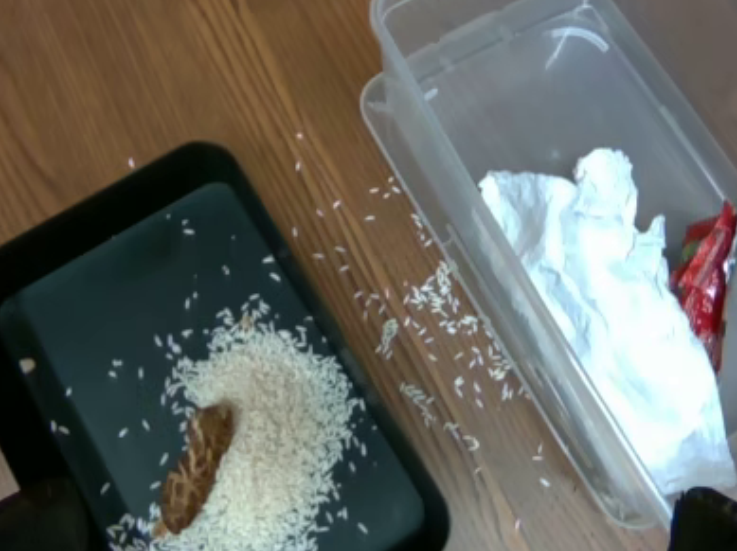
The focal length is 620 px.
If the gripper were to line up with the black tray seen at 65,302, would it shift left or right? Left.
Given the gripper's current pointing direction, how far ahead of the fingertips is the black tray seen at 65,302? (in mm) 266 mm.
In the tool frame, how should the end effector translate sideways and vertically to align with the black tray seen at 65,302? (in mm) Left 194 mm and down 97 mm.
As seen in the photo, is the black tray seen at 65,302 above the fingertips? Yes.
